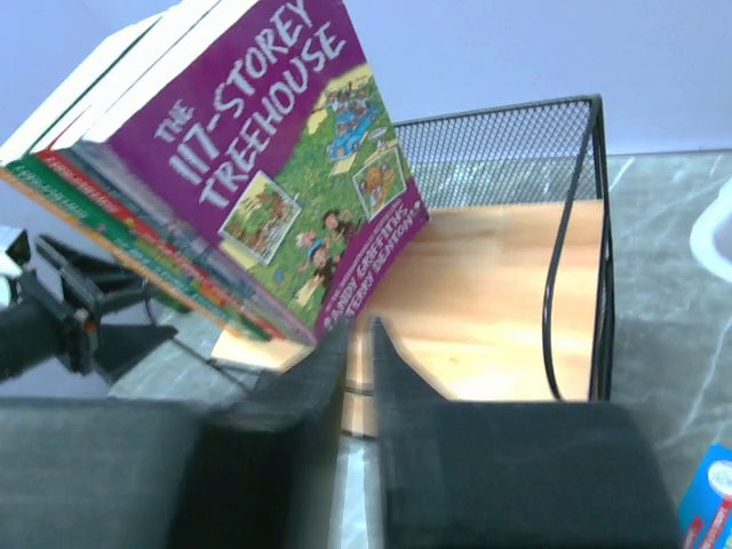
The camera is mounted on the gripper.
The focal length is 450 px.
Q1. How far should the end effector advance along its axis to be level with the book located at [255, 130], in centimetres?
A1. The book located at [255, 130] is 11.5 centimeters ahead.

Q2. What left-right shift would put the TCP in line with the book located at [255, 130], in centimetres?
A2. Looks like 5.5 centimeters to the left.

